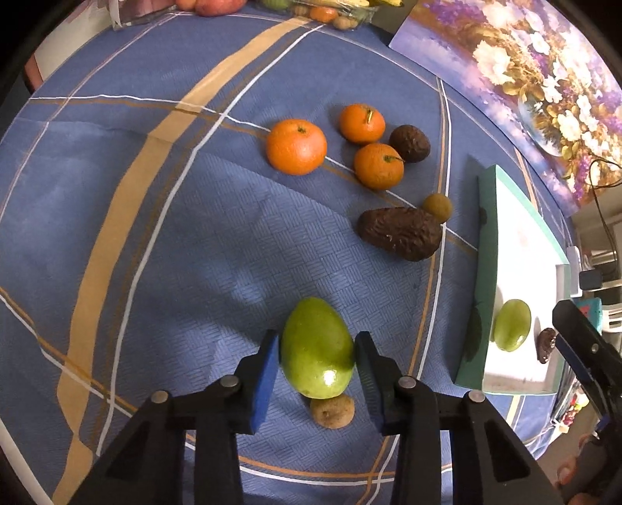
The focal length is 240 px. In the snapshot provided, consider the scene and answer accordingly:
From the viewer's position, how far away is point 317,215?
0.495 feet

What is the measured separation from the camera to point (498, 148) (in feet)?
0.819

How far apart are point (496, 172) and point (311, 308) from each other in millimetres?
239

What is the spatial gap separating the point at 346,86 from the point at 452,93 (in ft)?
0.717

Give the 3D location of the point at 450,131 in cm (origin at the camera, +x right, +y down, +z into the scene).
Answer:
(16.0, -16.7, 21.1)

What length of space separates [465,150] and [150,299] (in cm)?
33.3

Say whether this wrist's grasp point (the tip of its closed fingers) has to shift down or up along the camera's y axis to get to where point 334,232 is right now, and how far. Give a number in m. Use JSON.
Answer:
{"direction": "up", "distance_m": 0.061}

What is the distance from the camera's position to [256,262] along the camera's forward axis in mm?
137

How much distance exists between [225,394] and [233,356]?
59 millimetres

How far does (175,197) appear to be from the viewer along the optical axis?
5.02 inches

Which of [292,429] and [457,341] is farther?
[457,341]

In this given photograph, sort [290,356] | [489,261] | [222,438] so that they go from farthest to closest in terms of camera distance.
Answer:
[489,261]
[290,356]
[222,438]

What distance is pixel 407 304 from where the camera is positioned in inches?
6.35

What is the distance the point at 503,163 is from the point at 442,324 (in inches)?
11.03

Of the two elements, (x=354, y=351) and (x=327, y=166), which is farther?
(x=327, y=166)

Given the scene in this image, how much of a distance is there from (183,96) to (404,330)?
257 mm

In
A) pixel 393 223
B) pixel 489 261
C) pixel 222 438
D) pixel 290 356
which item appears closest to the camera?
pixel 222 438

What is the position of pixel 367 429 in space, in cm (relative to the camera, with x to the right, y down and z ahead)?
(3.7, 10.9, 13.9)

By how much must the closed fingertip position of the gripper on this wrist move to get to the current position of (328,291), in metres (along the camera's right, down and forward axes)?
(0.009, -0.023, 0.016)

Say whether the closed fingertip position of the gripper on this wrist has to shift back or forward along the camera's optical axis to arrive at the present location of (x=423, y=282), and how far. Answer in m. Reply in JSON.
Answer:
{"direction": "forward", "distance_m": 0.037}

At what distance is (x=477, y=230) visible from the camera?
199mm

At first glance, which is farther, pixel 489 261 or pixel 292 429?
pixel 489 261

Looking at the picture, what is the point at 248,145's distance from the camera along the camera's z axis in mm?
145

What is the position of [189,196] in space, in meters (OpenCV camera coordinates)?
(-0.079, -0.048, 0.130)

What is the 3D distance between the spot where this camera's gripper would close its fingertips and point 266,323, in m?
0.028

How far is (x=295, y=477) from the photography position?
118 mm

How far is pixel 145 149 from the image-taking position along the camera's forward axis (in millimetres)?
124
